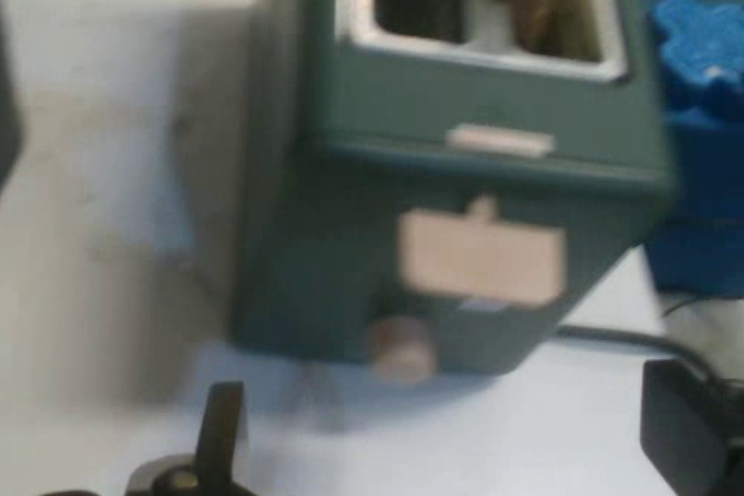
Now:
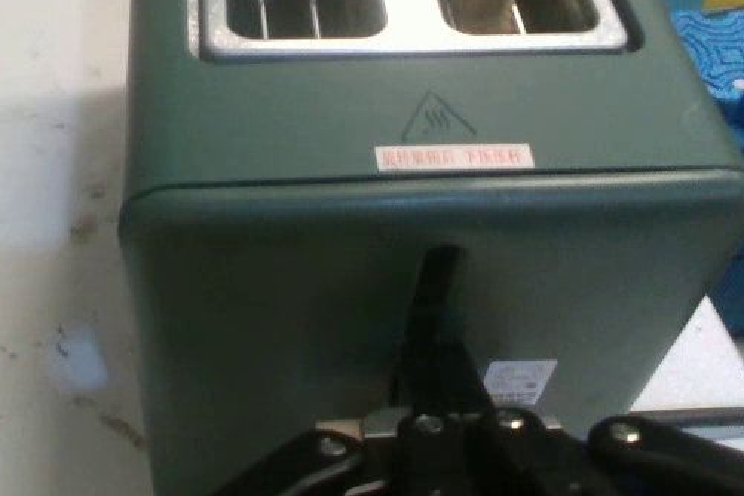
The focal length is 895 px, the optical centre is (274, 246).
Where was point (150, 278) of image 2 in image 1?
[298, 183]
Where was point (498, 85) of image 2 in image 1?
[536, 94]
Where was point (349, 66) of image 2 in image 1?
[443, 65]
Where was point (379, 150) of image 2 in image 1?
[456, 127]
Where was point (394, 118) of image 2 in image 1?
[468, 106]
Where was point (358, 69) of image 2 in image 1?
[449, 68]
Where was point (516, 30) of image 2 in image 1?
[550, 48]
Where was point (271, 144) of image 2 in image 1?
[390, 112]
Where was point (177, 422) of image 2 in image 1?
[273, 278]
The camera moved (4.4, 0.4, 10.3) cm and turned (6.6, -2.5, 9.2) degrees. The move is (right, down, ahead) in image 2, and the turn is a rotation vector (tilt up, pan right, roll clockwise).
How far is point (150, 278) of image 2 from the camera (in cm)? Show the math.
Match in image 1: (298, 183)
Lens distortion: small
Without the rotation = (298, 183) rotated by (-6.6, 2.5, -9.2) degrees = (335, 280)
Shift in x = 335 - 150 = 185 px
Pixels from centre = 335 - 274 = 61 px
Depth = (focal length × move right - pixels from centre × move ahead) / shift = (895 × 4.4 - 61 × 10.3) / 185 = (3938 - 628.3) / 185 = 3309.7 / 185 = 17.9 cm
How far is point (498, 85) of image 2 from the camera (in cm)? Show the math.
Match in image 1: (536, 94)
Lens distortion: small
Without the rotation = (536, 94) rotated by (-6.6, 2.5, -9.2) degrees = (555, 154)
Shift in y = 154 - 85 = 69 px
Pixels from centre = 154 - 246 = -92 px
Depth = (focal length × move down - pixels from centre × move ahead) / shift = (895 × 0.4 - (-92) × 10.3) / 69 = (358 - (-947.6)) / 69 = 1305.6 / 69 = 18.9 cm
